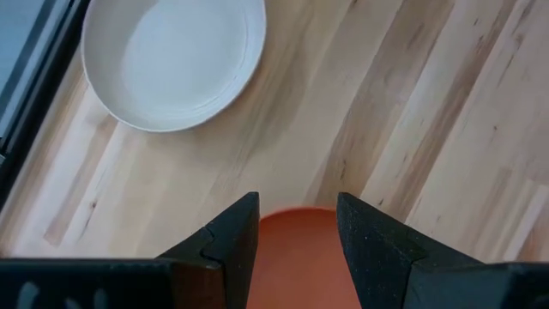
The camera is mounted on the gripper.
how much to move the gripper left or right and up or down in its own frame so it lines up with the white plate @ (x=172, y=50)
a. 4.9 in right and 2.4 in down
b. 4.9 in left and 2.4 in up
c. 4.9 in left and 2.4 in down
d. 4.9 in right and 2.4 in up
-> b
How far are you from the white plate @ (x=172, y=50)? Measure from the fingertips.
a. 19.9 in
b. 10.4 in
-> b
